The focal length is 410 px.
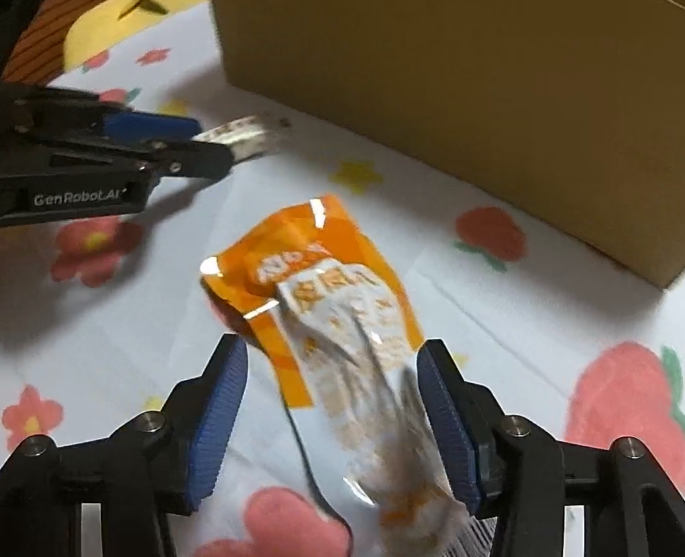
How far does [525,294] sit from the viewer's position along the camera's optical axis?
6.40 inches

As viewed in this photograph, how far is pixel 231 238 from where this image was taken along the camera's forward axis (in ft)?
0.595

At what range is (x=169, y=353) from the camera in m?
0.149

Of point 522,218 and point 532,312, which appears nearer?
point 532,312

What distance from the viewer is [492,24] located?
12.5 cm

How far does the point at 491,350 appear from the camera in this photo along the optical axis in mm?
149

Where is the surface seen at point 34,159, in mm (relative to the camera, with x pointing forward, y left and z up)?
(103, 102, 37)

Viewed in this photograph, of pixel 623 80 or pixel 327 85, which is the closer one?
pixel 623 80

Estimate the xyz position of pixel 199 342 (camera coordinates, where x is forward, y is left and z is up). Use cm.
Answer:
(15.2, 5.6, -2.6)

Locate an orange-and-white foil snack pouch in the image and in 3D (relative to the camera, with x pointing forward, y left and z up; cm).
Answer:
[343,352], at (13.5, 0.0, -2.5)

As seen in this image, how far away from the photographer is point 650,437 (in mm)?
122

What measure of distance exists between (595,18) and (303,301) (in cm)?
14.6

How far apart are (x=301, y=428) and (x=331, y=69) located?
0.567 feet

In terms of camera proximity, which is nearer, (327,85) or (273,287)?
(273,287)

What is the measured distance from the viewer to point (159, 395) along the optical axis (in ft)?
0.458

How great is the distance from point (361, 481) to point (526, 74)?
0.159m

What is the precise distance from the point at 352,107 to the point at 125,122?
12.2 centimetres

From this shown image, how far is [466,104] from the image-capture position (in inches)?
6.42
